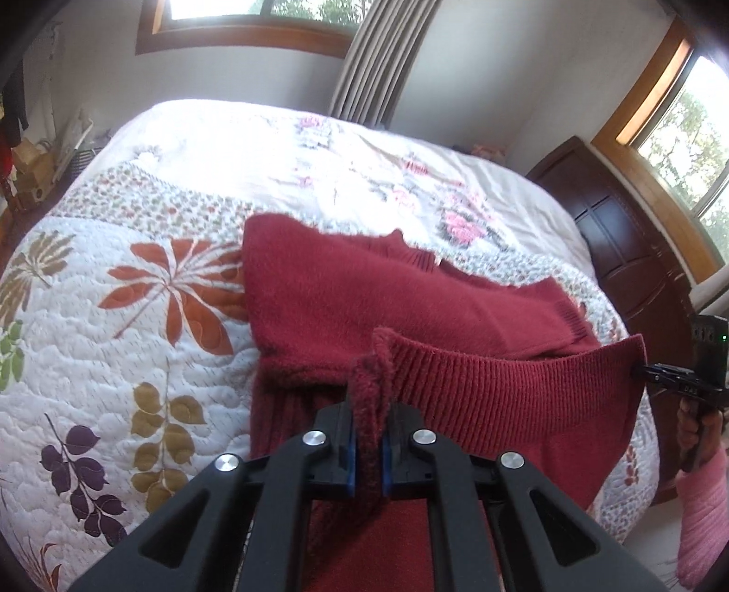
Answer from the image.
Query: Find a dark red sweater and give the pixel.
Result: 367,299
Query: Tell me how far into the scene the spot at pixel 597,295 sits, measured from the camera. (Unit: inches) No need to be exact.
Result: 20 in
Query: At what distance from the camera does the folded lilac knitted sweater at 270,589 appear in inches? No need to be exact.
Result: not in view
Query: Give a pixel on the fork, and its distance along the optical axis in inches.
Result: not in the image
